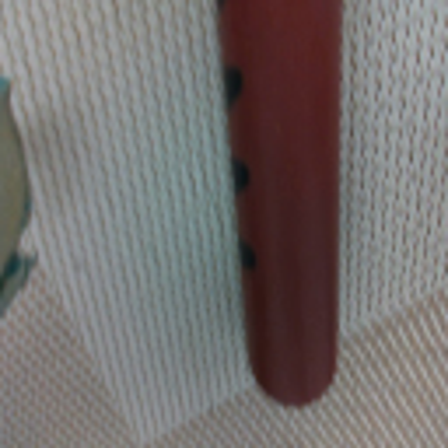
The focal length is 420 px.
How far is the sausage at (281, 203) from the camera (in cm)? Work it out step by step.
Physical size ≈ 1.7 cm
Endpoints: (239, 203), (337, 203)
Size in the image = 337 − 239 = 98 px
Depth = focal length × physical size ÷ size in the image = 420 × 1.7 ÷ 98 = 7.3 cm
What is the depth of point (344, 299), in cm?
10.2
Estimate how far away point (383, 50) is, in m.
0.082
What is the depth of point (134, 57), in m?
0.081
